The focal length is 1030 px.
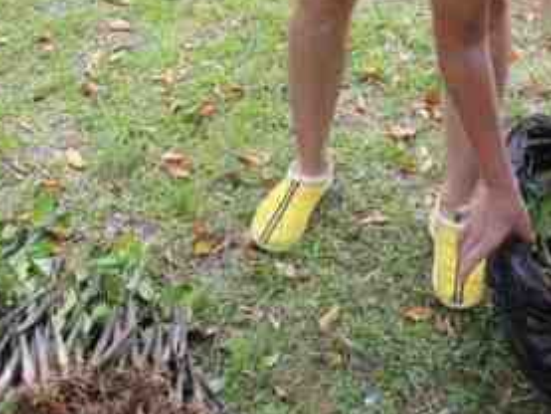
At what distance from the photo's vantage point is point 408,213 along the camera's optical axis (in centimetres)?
290

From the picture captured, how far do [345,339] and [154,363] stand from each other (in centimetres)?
55

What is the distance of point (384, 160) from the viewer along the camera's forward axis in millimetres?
3077

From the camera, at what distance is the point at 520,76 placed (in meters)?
3.38

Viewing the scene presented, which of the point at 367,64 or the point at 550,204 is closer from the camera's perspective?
the point at 550,204

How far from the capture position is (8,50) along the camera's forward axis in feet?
11.7

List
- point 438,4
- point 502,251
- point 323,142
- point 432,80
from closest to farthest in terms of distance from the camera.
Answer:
point 438,4 < point 502,251 < point 323,142 < point 432,80

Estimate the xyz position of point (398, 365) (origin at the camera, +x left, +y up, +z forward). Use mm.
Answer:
(-292, -376, 2507)

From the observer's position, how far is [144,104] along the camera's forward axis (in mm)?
3313

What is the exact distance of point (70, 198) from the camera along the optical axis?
2.97m

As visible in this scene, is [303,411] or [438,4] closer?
[438,4]

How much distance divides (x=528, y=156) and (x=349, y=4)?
0.54 metres

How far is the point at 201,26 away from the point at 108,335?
1.67m

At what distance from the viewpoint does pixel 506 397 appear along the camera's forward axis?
95.2 inches

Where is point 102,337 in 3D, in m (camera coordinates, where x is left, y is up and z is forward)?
(0.38, -0.28, 2.25)

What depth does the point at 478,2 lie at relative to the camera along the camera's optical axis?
1.78m

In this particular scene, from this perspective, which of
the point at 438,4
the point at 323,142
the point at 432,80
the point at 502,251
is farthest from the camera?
the point at 432,80

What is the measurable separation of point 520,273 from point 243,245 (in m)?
0.92

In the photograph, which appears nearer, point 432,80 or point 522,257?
point 522,257

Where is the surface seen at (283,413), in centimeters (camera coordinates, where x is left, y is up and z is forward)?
(-2, -47, 241)

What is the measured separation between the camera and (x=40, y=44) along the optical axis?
3.59m

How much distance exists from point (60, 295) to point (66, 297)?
0.02m

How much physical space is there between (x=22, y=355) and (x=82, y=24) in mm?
1835
